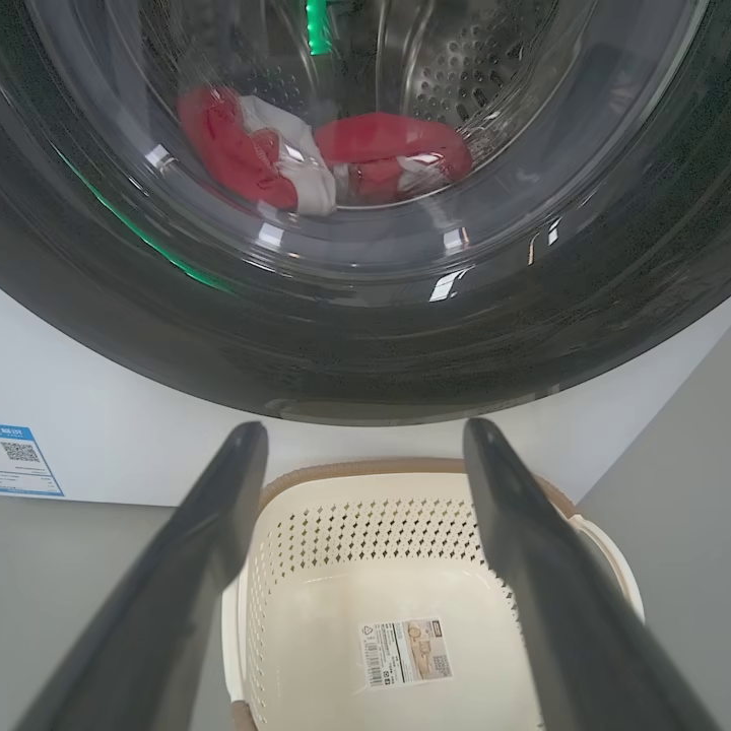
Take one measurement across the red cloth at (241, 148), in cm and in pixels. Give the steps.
Physical size ≈ 4.3 cm
Edge pixels: (213, 177), (261, 129)
Size in the image = √((261 − 213)² + (177 − 129)²) = 68 px
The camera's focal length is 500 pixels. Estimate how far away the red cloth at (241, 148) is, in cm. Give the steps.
Depth = focal length × physical size / size in the image = 500 × 4.3 / 68 = 31.6 cm
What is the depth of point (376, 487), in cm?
46.2
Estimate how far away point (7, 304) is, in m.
0.307
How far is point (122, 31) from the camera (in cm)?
25.4
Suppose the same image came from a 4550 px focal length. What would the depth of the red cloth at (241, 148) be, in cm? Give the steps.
Depth = focal length × physical size / size in the image = 4550 × 4.3 / 68 = 287.7 cm
